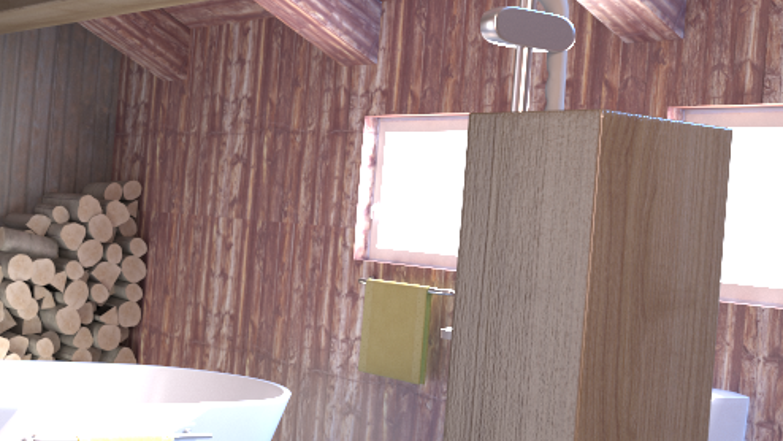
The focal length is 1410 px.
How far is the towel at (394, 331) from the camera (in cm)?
530.5
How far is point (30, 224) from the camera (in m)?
7.103
